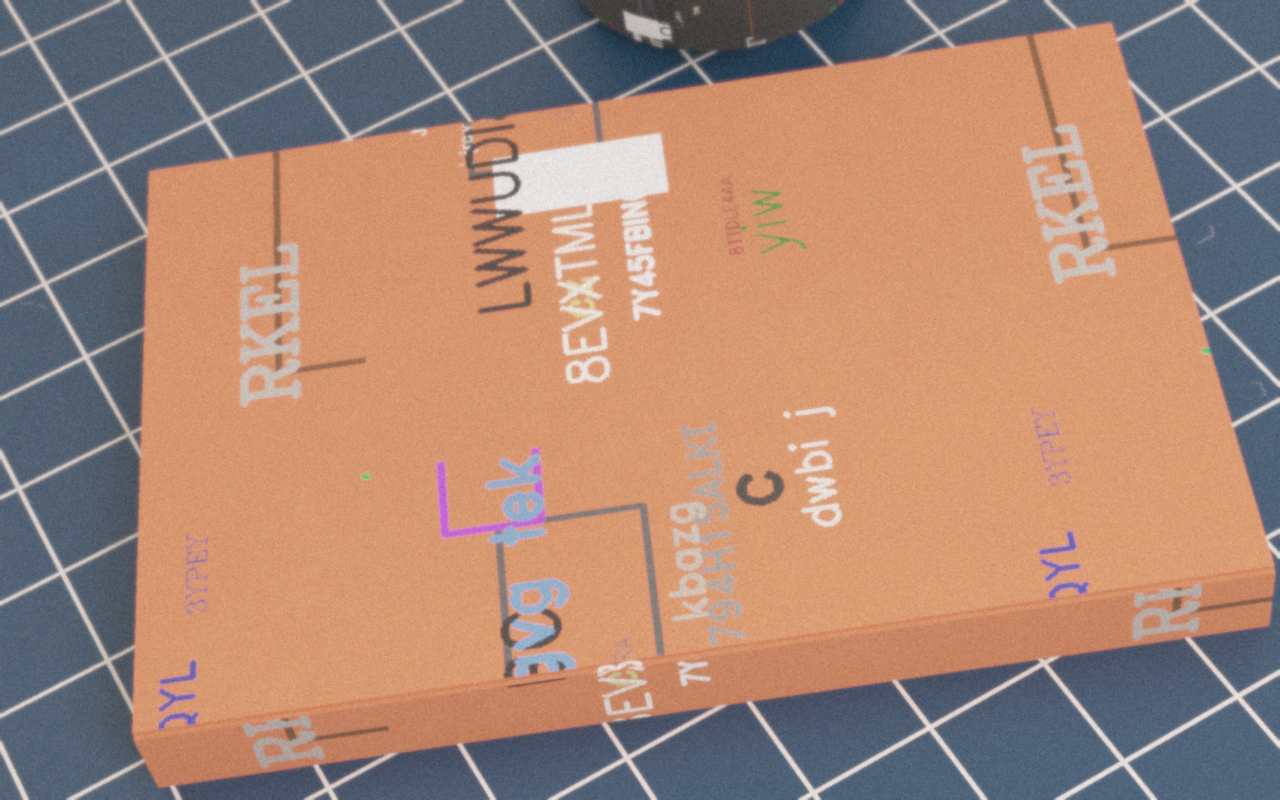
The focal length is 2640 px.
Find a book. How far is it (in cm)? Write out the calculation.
Pixel: (673, 410)
Edges: (140, 478), (1200, 322)
Span in pixels = sqrt((1200 - 140)^2 + (478 - 322)^2) = 1071 px
True span: about 21.5 cm
Depth = focal length * true span / span in pixels = 2640 * 21.5 / 1071 = 53.0 cm
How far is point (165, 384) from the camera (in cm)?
54.8
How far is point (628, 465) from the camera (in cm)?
52.1
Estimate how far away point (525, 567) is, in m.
0.509
